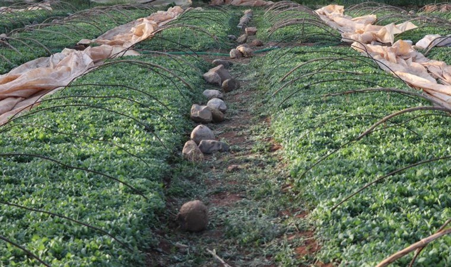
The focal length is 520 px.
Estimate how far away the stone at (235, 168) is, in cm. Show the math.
Opposite edges: (227, 170), (241, 166)
Actual size: about 18.9 cm
Size in pixels = sqrt((241 - 227)^2 + (170 - 166)^2) = 15 px
Distance = focal length * actual size / size in pixels = 520 * 18.9 / 15 = 655.2 cm
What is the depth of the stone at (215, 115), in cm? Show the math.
Opposite edges: (210, 106), (216, 122)
Actual size: about 29.9 cm
Size in pixels = sqrt((216 - 210)^2 + (122 - 106)^2) = 17 px
Distance = focal length * actual size / size in pixels = 520 * 29.9 / 17 = 914.6 cm
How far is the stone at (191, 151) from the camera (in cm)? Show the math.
Opposite edges: (192, 140), (192, 162)
Actual size: about 29.2 cm
Size in pixels = 162 - 140 = 22 px
Distance = focal length * actual size / size in pixels = 520 * 29.2 / 22 = 690.2 cm
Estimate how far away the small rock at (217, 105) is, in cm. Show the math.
Opposite edges: (208, 101), (227, 108)
Actual size: about 36.4 cm
Size in pixels = sqrt((227 - 208)^2 + (108 - 101)^2) = 20 px
Distance = focal length * actual size / size in pixels = 520 * 36.4 / 20 = 946.4 cm
